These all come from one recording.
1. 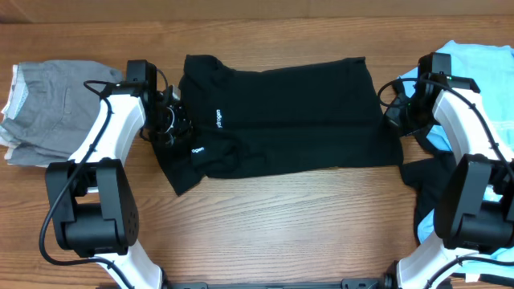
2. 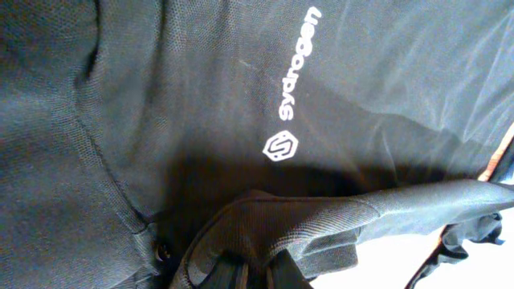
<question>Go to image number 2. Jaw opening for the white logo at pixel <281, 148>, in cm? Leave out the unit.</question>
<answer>2.1</answer>
